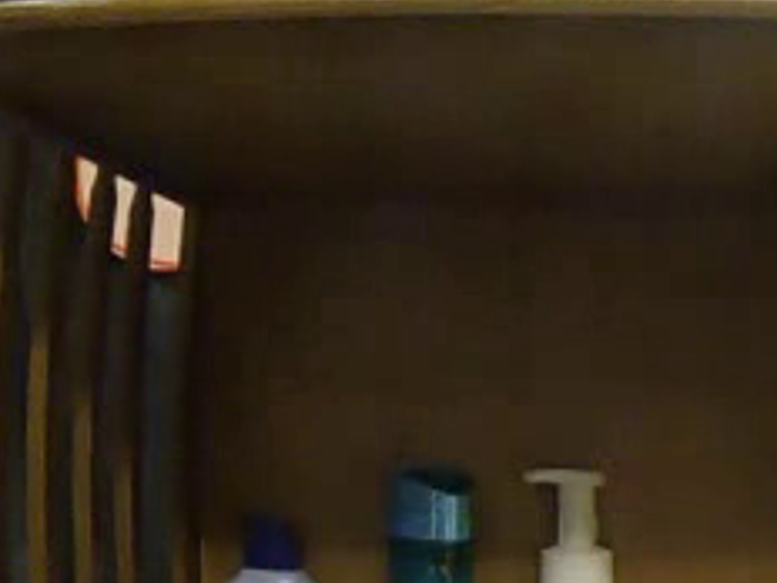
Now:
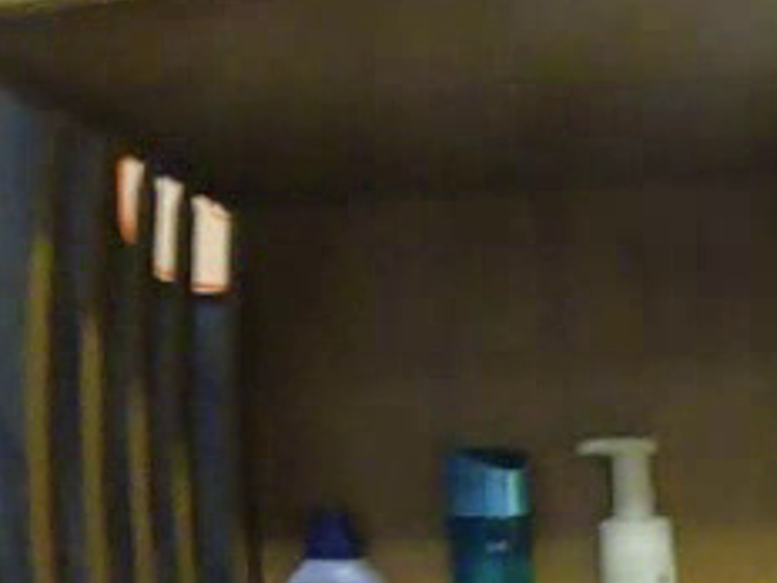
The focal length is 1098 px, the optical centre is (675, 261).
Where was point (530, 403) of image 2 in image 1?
[480, 426]
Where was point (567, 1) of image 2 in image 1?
[550, 55]
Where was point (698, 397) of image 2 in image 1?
[647, 428]
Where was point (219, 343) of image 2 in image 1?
[168, 337]
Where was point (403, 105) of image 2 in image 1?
[374, 130]
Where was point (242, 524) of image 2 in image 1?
[182, 524]
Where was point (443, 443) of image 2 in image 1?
[389, 462]
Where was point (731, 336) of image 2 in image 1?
[683, 371]
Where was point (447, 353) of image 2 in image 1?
[396, 369]
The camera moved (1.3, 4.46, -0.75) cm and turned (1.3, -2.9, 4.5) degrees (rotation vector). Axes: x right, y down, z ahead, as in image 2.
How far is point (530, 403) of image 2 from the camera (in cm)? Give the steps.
Same point in image 1: (480, 426)
Lens distortion: too large to triangulate
Estimated depth ≈ 78.3 cm
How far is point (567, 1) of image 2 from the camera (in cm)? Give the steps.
Same point in image 1: (550, 55)
Lens distortion: too large to triangulate
Estimated depth ≈ 48.3 cm
